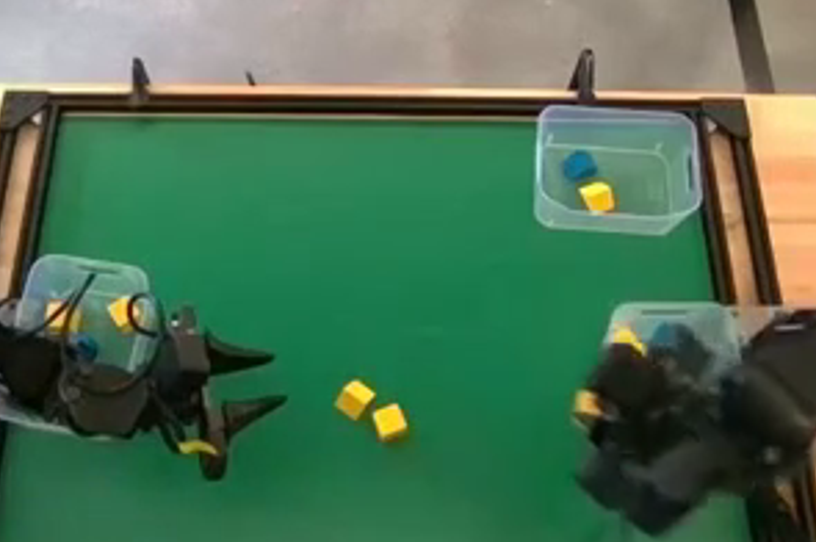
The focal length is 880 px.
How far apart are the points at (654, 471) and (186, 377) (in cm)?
42.0
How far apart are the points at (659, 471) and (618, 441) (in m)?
0.133
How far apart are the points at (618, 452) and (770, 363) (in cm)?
18.9
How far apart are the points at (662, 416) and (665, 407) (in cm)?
0.9
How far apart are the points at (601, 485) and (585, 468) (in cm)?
2.0
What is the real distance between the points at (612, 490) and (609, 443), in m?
0.044
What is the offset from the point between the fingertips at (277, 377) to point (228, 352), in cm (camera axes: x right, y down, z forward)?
-5.2, -2.8, -0.9
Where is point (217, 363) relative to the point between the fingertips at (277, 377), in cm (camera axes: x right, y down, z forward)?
-6.4, -1.5, -0.4
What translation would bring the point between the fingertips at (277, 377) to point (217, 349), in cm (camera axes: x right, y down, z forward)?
-6.1, -3.2, -2.1
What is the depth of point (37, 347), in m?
0.830
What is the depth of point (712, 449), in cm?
67.2
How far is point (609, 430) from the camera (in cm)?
80.6
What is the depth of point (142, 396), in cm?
86.1
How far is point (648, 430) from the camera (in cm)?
76.5
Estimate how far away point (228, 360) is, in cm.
93.2
